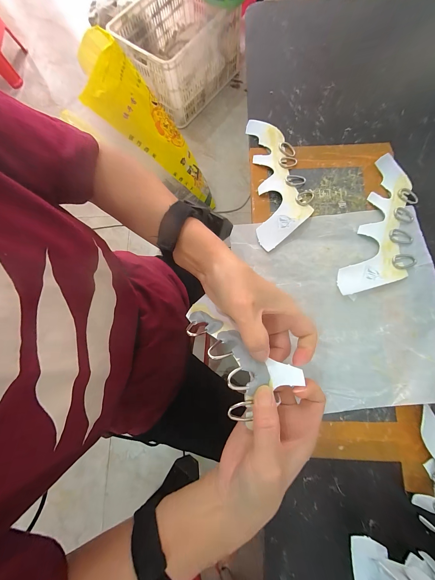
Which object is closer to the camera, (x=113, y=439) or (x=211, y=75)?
(x=113, y=439)

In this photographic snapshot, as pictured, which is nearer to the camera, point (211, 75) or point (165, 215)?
point (165, 215)

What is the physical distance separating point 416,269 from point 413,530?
30.5 centimetres

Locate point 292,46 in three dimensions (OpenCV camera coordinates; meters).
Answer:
(0.143, -0.464, 0.412)

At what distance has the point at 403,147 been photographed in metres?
0.338

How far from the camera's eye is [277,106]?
37.1 centimetres

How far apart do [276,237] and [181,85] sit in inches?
50.20

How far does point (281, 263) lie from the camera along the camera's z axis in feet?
1.000

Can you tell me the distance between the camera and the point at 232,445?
0.683 feet

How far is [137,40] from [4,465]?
1836 mm

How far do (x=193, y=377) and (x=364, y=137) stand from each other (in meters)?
0.553

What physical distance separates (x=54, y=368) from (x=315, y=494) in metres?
0.308

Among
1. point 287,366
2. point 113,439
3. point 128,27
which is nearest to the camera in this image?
point 287,366

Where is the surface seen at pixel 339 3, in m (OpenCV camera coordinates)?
(0.226, -0.531, 0.401)

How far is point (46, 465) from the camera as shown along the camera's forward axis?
170 millimetres

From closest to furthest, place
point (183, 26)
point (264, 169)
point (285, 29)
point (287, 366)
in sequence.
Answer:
point (287, 366) < point (264, 169) < point (285, 29) < point (183, 26)

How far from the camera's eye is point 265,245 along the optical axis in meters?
0.306

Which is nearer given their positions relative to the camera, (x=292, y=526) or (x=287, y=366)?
(x=287, y=366)

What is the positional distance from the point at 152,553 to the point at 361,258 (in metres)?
0.387

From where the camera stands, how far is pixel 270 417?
0.556ft

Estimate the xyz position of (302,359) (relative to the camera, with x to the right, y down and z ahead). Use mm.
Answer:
(77, 63, 196)

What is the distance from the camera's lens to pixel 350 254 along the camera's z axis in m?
0.304

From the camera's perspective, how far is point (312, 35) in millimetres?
403
